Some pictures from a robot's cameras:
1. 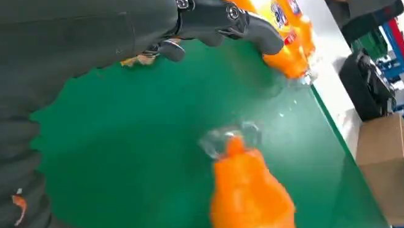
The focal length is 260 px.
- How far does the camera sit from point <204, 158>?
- Approximately 323 mm.
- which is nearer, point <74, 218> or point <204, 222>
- Point <74, 218> is nearer.
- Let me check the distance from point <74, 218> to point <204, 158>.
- Close to 151 mm.
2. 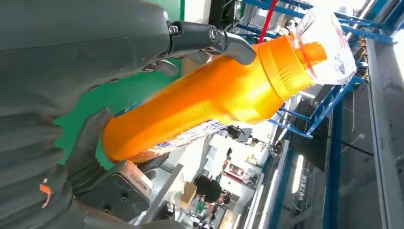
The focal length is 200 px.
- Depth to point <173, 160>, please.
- Close to 1320 mm.
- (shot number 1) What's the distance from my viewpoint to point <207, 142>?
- Point <207, 142> sits about 326 mm away.
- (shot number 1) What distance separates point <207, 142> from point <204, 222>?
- 91 mm
